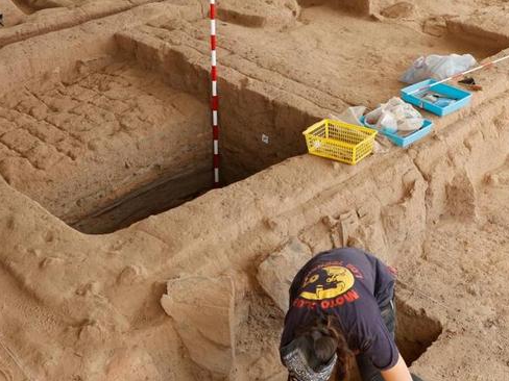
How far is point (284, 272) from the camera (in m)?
3.314
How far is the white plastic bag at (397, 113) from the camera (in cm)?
414.8
